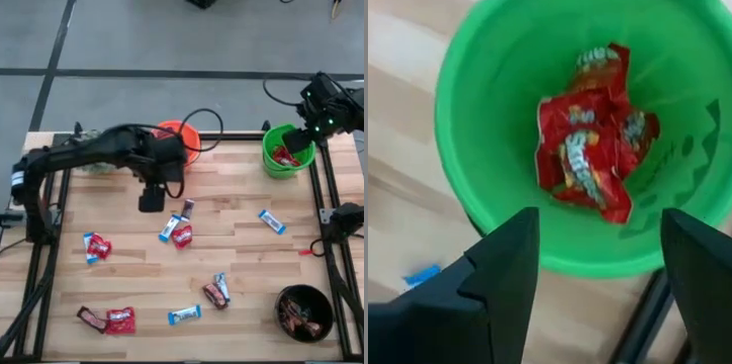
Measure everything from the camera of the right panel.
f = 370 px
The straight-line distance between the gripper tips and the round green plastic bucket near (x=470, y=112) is 13 cm.
